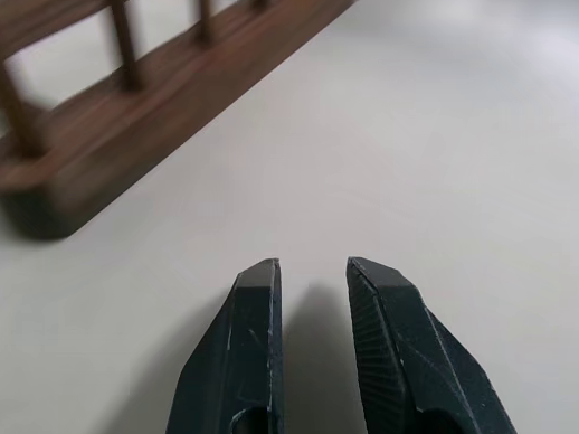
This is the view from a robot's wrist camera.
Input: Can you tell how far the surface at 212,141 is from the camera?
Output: Approximately 0.154 m
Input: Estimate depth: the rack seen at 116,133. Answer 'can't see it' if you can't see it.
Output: Approximately 0.125 m
